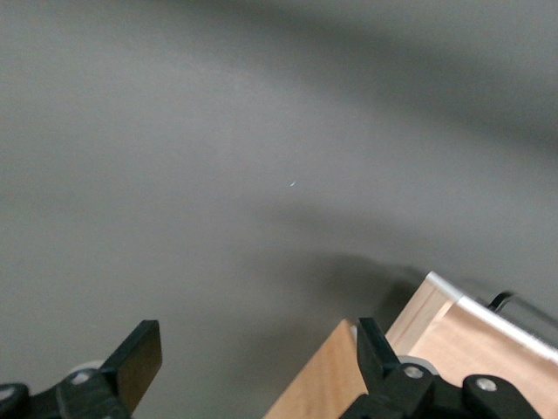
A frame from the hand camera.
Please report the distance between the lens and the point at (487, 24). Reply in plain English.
478 mm or so.
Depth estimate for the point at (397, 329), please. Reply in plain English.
That's 451 mm.
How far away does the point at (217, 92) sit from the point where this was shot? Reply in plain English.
It's about 505 mm away.
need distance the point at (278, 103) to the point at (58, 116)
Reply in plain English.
Around 339 mm.
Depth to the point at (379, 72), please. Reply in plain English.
I'd say 495 mm.
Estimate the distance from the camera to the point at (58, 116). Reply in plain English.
515 mm, roughly.
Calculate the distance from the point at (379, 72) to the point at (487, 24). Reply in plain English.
About 162 mm apart.
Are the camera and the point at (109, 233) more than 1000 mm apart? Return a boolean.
false
